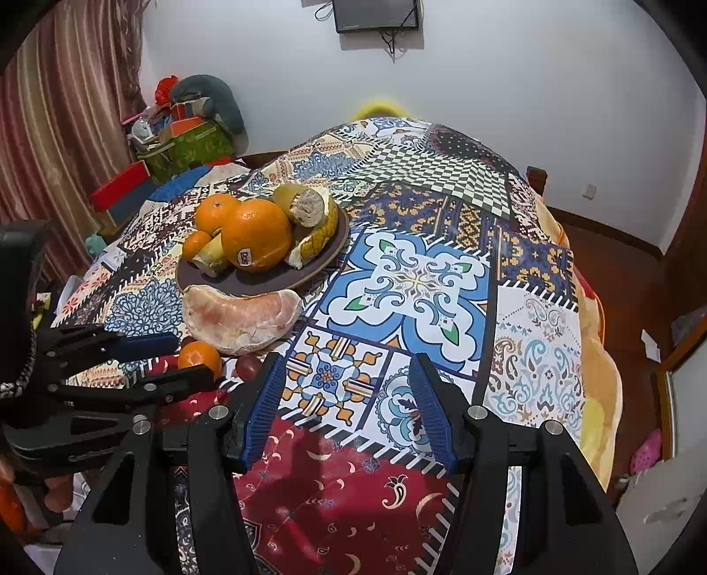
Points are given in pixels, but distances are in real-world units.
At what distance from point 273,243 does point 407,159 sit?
1.184 ft

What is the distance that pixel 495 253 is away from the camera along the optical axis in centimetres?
24.4

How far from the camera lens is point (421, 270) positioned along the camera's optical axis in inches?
8.94

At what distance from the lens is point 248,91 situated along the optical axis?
1223 mm

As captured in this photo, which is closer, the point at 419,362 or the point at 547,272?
the point at 419,362

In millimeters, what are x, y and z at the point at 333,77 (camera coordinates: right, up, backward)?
(-64, 1111, -1084)

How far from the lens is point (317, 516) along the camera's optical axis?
0.110m

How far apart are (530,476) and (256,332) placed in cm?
18.0

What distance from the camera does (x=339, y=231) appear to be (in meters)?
0.263

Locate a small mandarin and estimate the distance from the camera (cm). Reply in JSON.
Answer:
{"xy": [199, 355], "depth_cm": 17.1}

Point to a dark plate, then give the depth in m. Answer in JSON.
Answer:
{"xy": [317, 260], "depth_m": 0.246}

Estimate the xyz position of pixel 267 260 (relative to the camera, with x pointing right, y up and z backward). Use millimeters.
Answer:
(-67, 28, -230)

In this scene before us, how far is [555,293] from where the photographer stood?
202 millimetres

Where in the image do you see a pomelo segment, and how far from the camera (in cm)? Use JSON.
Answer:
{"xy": [241, 316], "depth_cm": 19.1}

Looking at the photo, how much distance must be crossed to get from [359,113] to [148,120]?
4.657 feet

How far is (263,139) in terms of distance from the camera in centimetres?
146.7

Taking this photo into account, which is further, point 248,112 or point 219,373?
point 248,112

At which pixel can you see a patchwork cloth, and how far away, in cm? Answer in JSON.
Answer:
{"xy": [420, 283], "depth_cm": 21.5}

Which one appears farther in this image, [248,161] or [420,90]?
[420,90]

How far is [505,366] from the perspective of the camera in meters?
0.169

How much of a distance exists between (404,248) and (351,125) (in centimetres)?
42.9
